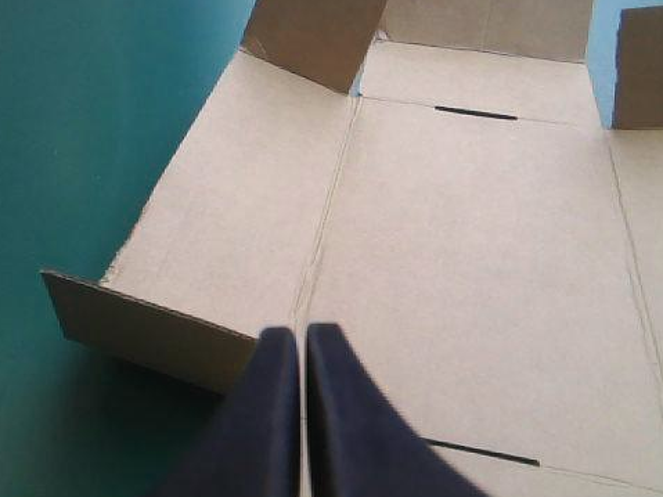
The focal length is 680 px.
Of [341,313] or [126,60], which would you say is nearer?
[341,313]

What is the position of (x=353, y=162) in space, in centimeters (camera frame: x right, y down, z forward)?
(1.5, -5.8, 45.7)

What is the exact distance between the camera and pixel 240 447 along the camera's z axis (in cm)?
8.1

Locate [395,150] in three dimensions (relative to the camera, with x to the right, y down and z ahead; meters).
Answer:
(0.044, -0.068, 0.468)

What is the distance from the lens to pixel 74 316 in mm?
302

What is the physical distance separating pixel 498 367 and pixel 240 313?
0.129 m

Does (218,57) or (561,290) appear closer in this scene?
(561,290)

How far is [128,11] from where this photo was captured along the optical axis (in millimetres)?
608

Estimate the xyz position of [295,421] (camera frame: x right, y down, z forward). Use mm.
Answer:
(-5, 24, 96)

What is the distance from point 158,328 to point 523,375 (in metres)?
0.176

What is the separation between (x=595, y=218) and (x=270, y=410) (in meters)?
0.381

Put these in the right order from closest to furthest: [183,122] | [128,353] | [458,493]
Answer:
[458,493] < [128,353] < [183,122]

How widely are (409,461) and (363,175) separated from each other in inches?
14.84

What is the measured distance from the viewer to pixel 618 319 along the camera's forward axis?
0.371m

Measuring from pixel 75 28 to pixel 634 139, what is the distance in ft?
1.508

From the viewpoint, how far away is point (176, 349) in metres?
0.292

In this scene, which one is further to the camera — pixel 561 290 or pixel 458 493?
pixel 561 290

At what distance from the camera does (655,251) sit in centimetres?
41.0

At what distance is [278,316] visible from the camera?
1.141ft

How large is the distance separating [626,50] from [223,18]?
0.335m

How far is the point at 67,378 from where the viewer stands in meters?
0.327

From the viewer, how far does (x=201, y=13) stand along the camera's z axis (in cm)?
61.0

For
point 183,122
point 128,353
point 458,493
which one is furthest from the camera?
point 183,122
